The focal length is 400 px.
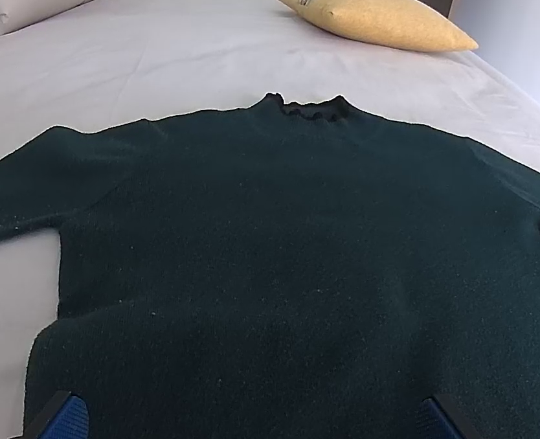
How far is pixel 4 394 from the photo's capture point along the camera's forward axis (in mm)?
196

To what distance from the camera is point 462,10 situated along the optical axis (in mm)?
2311

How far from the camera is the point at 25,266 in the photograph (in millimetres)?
283

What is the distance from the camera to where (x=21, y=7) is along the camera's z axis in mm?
897

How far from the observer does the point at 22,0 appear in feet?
2.92

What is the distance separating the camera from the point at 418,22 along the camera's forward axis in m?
0.94

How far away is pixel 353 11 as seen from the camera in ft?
2.99

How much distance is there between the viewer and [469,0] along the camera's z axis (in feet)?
7.28
